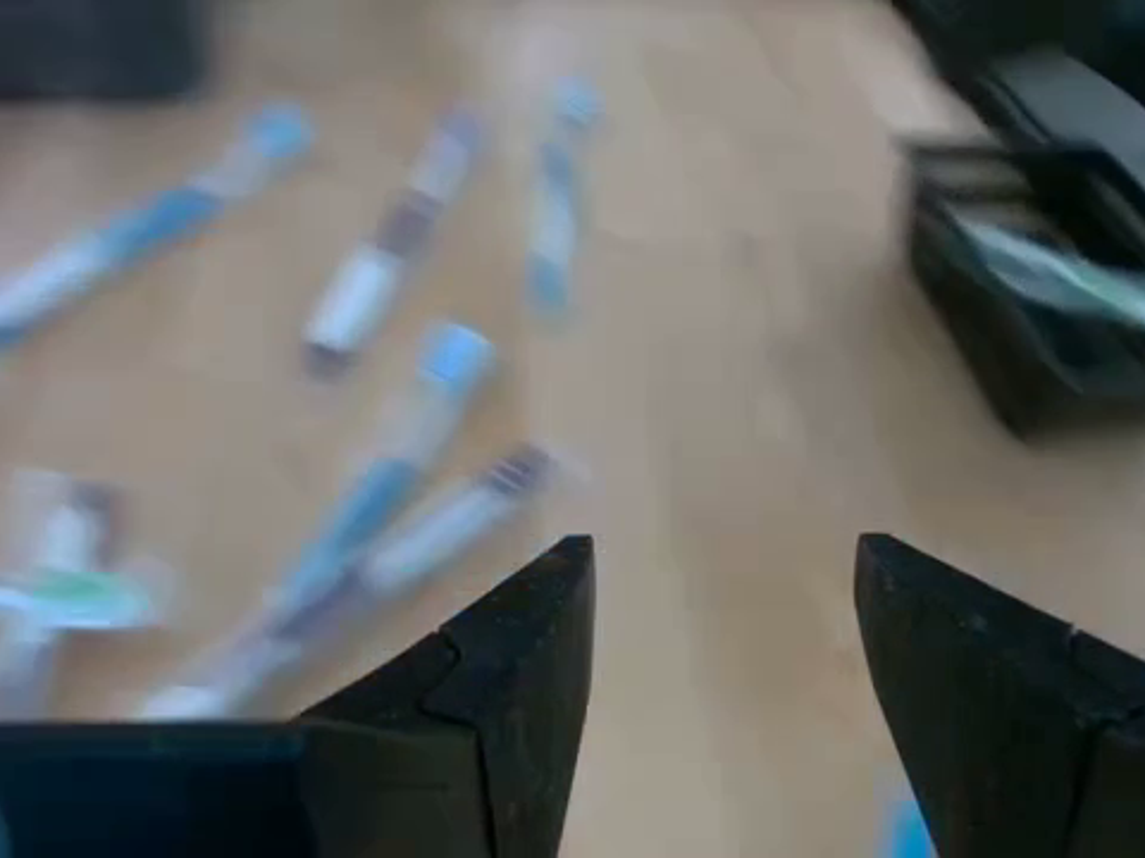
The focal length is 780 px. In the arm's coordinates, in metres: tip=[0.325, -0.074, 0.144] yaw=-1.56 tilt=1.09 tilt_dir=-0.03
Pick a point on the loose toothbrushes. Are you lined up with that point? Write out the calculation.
Loose toothbrushes: pixel (385, 487)
Going straight down, the gripper lands at: (641, 837)
Gap right in the picture ≈ -0.094 m
Gap up in the picture ≈ 0.108 m
Picture right, in the arm's axes = (cos(yaw), sin(yaw)) = (cos(-1.56), sin(-1.56)) = (0.011, -1.000)
Picture up, in the arm's axes = (-sin(yaw), cos(yaw)) = (1.000, 0.011)
Move = gap right × picture right + gap up × picture up = -0.094 × (0.011, -1.000) + 0.108 × (1.000, 0.011) = (0.107, 0.095) m
Goal = tip + move = (0.325, -0.074) + (0.107, 0.095) = (0.432, 0.021) m
Distance to move = √(0.107² + 0.095²) = 0.143 m
Lined up (within 0.02 m)? 0.143 ≥ 0.02, so no
